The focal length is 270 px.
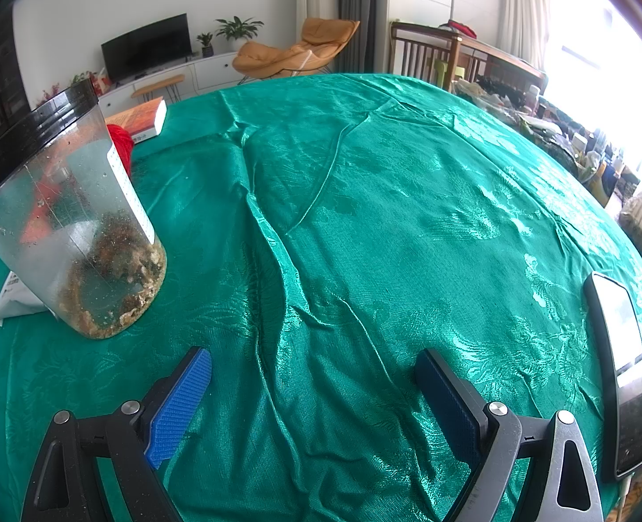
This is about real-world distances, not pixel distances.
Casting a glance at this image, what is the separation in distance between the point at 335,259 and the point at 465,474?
0.121 m

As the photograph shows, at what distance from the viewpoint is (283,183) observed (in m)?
0.186

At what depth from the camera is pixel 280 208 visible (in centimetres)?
16.9

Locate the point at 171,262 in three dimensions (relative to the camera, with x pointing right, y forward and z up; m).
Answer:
(-0.086, 0.141, 0.000)

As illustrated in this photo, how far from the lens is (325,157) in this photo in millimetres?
213

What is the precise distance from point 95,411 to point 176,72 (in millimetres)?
2706

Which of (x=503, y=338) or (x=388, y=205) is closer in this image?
(x=503, y=338)

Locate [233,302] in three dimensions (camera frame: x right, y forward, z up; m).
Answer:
(-0.042, 0.124, -0.020)

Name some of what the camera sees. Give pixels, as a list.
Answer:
- black lid (33, 136)
- phone (621, 364)

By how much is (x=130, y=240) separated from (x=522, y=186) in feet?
1.017

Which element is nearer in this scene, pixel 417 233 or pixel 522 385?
pixel 522 385

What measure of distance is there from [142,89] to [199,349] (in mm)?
2644

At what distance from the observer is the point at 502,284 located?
0.438ft

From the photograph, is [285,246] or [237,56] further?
[237,56]

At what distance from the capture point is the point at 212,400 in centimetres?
9.4

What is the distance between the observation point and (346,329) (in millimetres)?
117

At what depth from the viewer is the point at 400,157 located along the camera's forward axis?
21.9 cm

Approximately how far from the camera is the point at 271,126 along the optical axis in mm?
259
